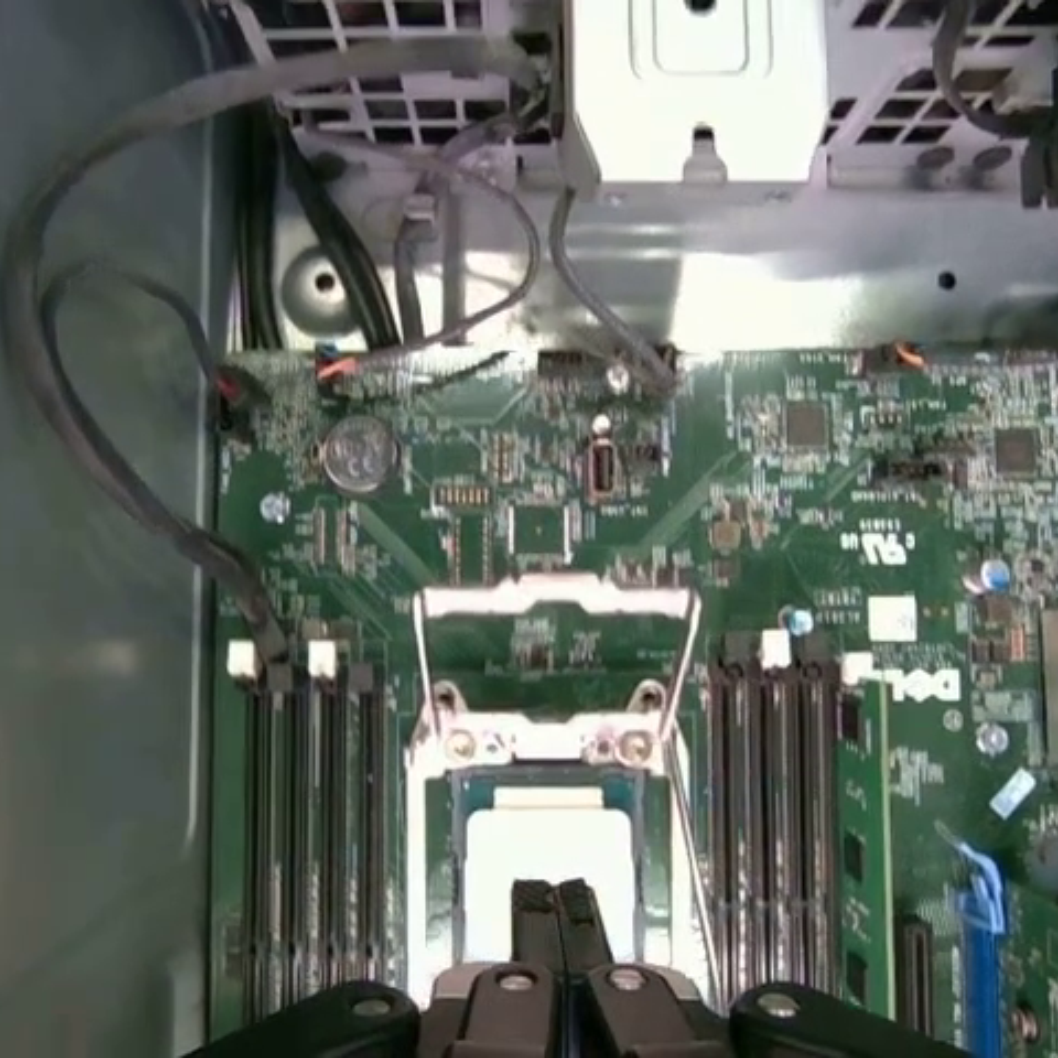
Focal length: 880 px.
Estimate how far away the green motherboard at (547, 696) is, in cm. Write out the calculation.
True size ~ 22.5 cm
Opposite edges: (217, 690), (1047, 706)
Size in the image = sqrt((1047 - 217)**2 + (706 - 690)**2) = 830 px
Distance = focal length * true size / size in the image = 880 * 22.5 / 830 = 23.9 cm
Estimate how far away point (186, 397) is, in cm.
22.4
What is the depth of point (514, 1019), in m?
0.098
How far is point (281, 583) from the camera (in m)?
0.238
